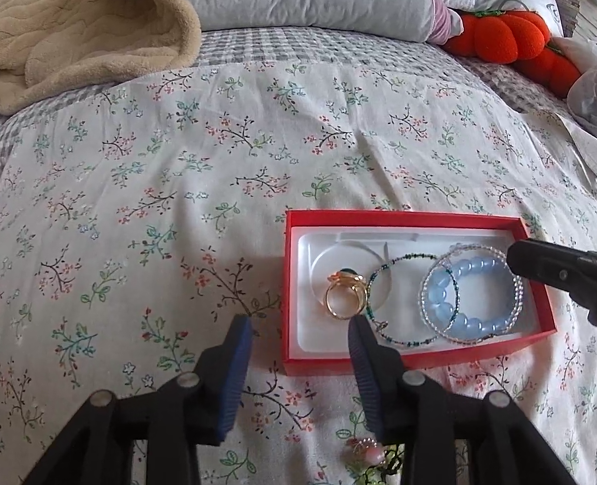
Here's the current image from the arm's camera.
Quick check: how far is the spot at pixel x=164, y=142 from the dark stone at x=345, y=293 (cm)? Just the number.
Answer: 28.9
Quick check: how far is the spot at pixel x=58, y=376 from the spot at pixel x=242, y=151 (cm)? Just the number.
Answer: 28.7
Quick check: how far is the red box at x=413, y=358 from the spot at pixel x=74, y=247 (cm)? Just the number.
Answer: 28.2
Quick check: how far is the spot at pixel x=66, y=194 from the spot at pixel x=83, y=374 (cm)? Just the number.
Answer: 21.5
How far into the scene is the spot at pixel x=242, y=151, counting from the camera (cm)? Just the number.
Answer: 31.8
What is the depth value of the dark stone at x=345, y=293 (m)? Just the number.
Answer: 0.172
